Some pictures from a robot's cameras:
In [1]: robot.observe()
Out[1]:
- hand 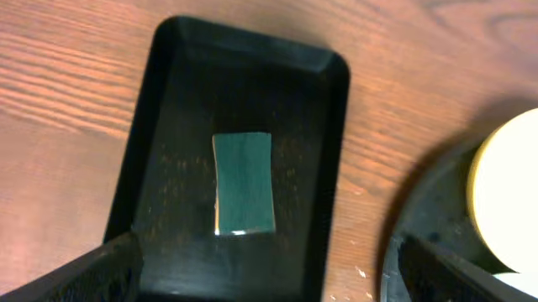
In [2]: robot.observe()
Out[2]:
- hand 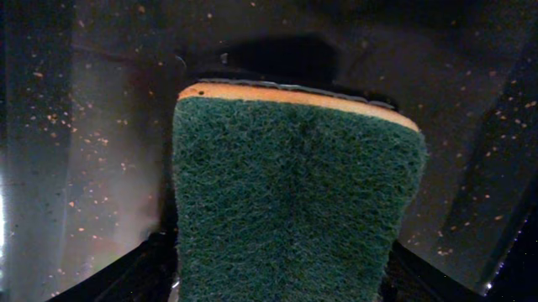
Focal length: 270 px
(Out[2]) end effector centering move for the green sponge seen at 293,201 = Right by 7 mm and up by 27 mm.
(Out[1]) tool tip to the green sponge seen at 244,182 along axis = 137 mm.
